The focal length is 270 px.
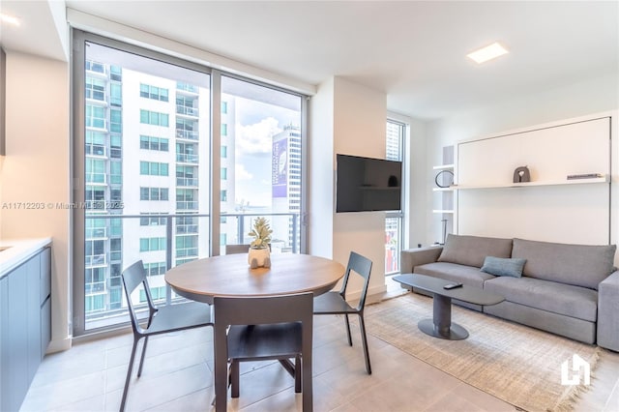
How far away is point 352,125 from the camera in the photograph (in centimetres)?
359

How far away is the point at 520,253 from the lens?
11.0 feet

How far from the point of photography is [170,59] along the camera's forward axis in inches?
111

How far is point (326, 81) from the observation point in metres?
3.53

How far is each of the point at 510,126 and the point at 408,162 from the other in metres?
1.54

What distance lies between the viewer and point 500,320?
295 centimetres

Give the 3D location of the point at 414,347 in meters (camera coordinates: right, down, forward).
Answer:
(0.92, 1.24, 2.40)

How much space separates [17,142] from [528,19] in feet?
13.8

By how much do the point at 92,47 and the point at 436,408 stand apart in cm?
397

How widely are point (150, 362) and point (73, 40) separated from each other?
278 centimetres

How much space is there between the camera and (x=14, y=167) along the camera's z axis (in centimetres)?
213

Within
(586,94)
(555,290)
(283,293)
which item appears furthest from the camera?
(586,94)

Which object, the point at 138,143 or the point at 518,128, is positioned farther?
the point at 518,128

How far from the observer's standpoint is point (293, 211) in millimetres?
3869

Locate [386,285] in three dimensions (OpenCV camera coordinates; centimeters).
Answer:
(112, 116, 398)

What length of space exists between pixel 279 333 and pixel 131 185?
2.26 meters

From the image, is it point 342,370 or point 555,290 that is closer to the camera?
point 342,370

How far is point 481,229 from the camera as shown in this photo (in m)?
4.14

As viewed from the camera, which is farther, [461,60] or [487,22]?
[461,60]

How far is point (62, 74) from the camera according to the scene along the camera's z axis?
7.41 feet

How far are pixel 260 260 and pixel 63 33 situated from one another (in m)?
2.29

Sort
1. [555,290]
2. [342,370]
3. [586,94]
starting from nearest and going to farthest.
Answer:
1. [342,370]
2. [555,290]
3. [586,94]

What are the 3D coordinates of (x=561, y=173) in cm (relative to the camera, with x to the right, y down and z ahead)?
(306, -39, 333)
